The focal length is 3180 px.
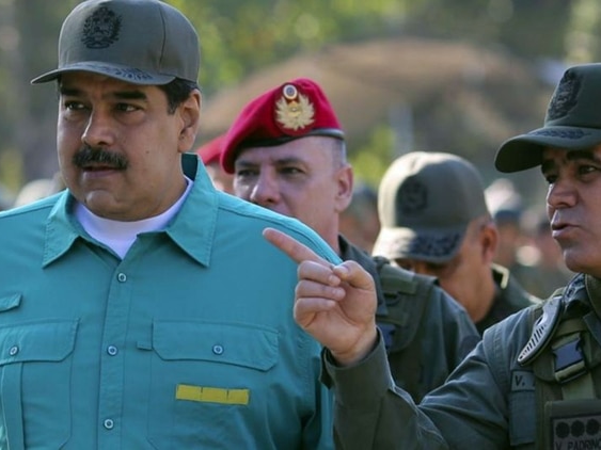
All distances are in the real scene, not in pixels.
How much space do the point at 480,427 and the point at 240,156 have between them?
4531 millimetres

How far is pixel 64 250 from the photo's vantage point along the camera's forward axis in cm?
934

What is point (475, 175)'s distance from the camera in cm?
1609

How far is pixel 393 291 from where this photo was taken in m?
13.2

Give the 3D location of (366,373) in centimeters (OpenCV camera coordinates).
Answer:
(18, 40, 857)

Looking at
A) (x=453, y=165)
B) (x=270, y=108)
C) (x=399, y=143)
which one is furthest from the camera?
(x=399, y=143)

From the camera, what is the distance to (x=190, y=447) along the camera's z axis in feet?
29.1

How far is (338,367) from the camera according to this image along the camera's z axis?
8.53 meters

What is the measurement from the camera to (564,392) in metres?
9.22

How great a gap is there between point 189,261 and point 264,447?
60 centimetres

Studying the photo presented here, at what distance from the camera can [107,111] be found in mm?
9348

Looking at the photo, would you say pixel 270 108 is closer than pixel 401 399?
No

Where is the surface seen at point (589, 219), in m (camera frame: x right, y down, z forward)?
(0.84, -0.02, 9.22)

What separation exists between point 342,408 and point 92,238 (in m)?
1.11

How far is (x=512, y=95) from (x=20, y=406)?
43.3 metres

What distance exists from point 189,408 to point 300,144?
15.6ft

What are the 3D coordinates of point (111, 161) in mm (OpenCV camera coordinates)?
(-549, -185, 9262)

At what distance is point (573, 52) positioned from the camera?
224 feet

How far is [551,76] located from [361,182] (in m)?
20.3

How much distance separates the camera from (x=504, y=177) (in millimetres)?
62038

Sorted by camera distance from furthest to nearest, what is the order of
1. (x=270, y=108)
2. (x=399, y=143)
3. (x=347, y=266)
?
(x=399, y=143), (x=270, y=108), (x=347, y=266)

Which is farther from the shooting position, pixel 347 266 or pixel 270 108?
pixel 270 108

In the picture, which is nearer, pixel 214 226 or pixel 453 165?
pixel 214 226
